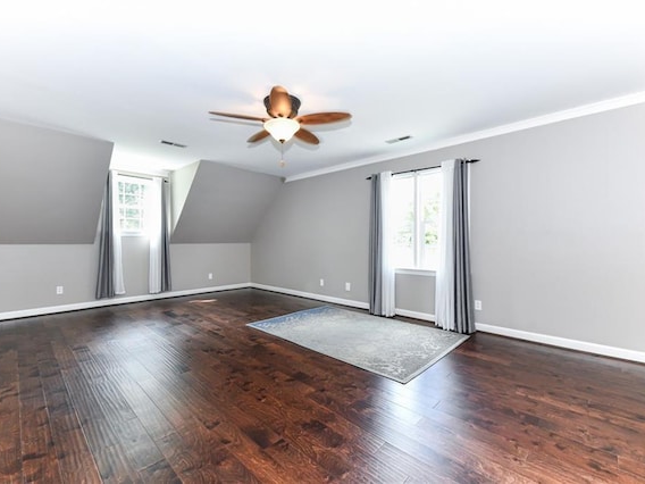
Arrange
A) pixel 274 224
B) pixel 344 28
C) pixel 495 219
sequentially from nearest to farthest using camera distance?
1. pixel 344 28
2. pixel 495 219
3. pixel 274 224

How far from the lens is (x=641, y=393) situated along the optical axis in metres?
2.52

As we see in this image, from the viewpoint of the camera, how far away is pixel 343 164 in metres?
5.56

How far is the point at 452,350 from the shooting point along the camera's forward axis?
3432 mm

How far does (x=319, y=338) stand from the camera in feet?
12.4

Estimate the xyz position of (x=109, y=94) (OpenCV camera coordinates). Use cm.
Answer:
(-195, -135, 280)

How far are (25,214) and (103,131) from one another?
1.87 m

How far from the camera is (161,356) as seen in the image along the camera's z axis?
3128mm

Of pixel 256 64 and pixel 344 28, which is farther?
pixel 256 64

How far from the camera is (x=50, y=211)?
4.42 meters

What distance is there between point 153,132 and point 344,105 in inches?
94.8

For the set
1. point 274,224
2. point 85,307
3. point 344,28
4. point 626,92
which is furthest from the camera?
point 274,224

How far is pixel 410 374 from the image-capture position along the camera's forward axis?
2804 mm

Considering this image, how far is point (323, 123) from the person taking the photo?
2.72m

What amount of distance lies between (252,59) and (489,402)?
3.06m

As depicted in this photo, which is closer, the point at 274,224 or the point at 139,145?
the point at 139,145

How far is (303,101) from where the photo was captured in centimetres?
302

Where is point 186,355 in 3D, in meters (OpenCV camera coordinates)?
(-1.40, 1.16, 3.17)

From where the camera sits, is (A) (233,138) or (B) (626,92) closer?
(B) (626,92)

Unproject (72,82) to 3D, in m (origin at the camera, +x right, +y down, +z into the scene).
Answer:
(-2.11, -1.35, 2.56)

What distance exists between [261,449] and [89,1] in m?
2.68

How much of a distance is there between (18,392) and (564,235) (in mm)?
5247

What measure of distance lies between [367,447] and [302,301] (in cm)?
420
